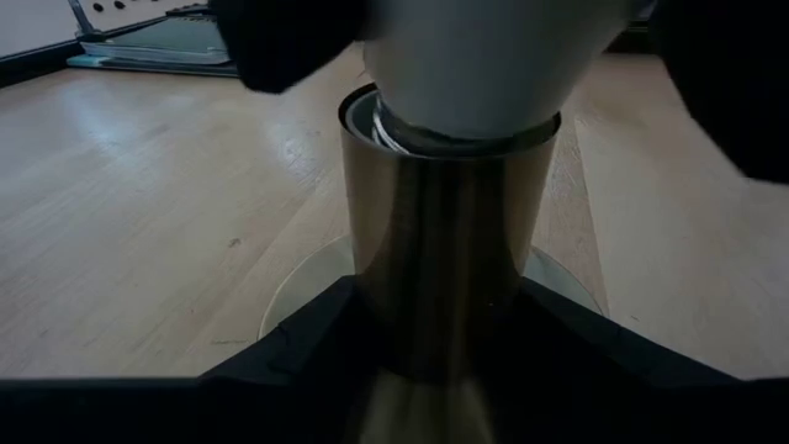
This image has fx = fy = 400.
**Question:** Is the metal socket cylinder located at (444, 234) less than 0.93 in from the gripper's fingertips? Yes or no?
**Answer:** No

